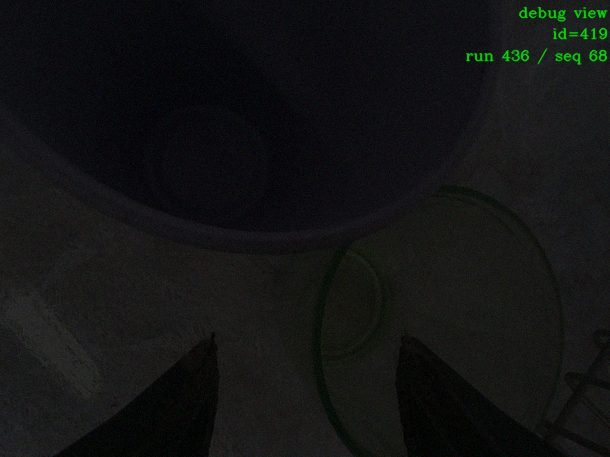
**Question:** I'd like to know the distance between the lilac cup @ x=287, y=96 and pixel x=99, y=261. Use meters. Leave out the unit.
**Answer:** 0.105

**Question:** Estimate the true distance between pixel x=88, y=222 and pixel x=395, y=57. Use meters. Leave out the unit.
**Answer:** 0.138

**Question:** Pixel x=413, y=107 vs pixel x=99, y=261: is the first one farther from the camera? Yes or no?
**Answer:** no

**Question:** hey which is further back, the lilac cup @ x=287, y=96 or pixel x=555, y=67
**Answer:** pixel x=555, y=67

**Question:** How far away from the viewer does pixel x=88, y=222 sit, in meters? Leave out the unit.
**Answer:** 0.158

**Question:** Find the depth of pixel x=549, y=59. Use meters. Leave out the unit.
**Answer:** 0.251

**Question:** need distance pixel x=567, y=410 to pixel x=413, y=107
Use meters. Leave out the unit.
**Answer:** 0.249

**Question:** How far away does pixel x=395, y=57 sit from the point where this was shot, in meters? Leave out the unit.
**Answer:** 0.091

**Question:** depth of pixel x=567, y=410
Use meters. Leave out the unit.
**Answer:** 0.231

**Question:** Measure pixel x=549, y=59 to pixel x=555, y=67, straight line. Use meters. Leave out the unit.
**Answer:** 0.007

